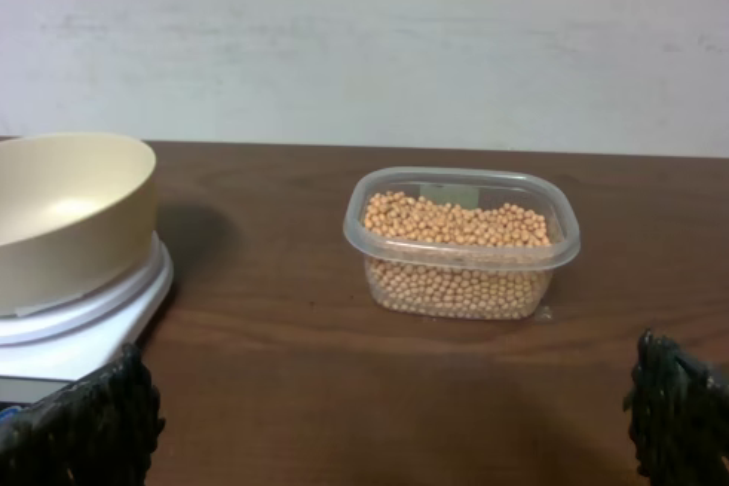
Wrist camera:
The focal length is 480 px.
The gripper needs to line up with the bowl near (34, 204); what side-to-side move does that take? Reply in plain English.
Approximately 27.6 cm left.

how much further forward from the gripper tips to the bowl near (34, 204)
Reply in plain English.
About 27.2 cm.

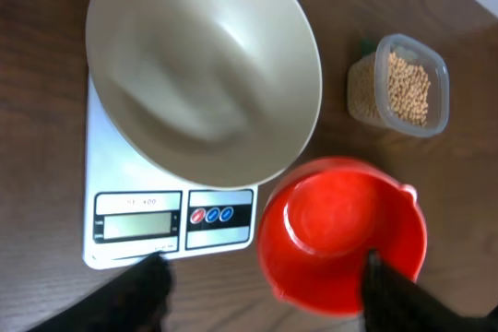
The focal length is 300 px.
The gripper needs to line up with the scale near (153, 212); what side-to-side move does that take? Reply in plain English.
Approximately 9.5 cm left.

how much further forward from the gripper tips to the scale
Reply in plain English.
About 13.6 cm.

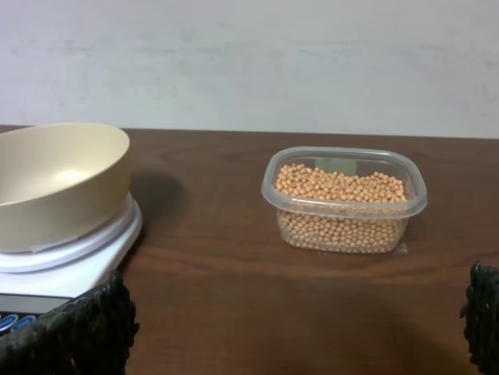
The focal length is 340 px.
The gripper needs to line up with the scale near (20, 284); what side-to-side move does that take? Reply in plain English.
Approximately 23.2 cm left.

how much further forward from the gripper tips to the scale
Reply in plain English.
About 14.9 cm.

